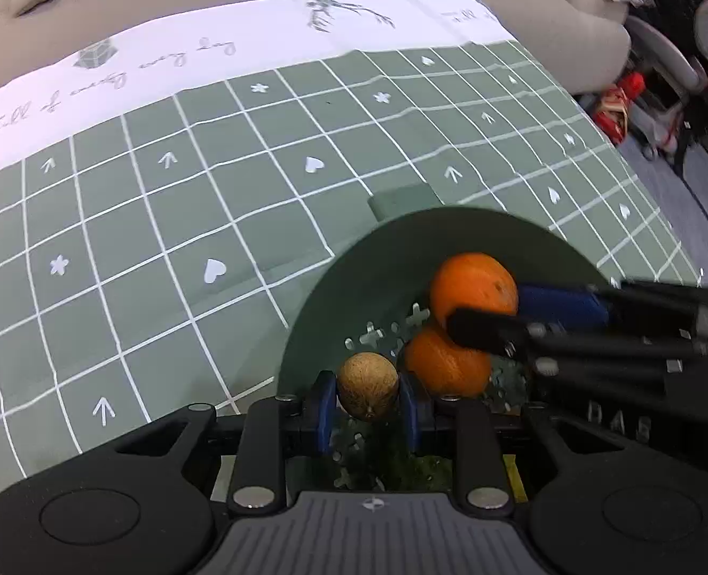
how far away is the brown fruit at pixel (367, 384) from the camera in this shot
The depth of the brown fruit at pixel (367, 384) is 139 millimeters.

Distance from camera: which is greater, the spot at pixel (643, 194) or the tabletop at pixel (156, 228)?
Of the two, the spot at pixel (643, 194) and the tabletop at pixel (156, 228), the farther is the spot at pixel (643, 194).

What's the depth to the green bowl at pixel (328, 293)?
Judging by eye, the green bowl at pixel (328, 293) is 161 millimeters from the camera.

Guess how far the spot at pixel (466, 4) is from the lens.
From the viewpoint of this photo, the spot at pixel (466, 4) is 467 millimeters away.

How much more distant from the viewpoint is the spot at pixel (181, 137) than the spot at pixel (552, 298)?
The spot at pixel (181, 137) is farther from the camera than the spot at pixel (552, 298) by 90 millimeters.

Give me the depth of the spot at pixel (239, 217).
Relative to the camera, the spot at pixel (239, 217) sits at a depth of 245 millimeters.

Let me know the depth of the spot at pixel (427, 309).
The camera is separated from the spot at pixel (427, 309) by 242 millimeters.

